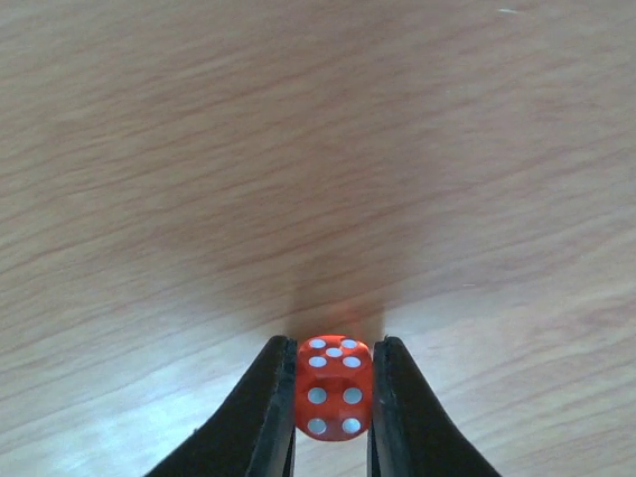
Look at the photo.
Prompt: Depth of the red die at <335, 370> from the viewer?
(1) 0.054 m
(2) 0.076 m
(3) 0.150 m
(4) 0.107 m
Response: (2) 0.076 m

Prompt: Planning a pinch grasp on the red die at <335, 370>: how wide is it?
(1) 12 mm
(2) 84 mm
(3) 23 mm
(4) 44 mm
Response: (1) 12 mm

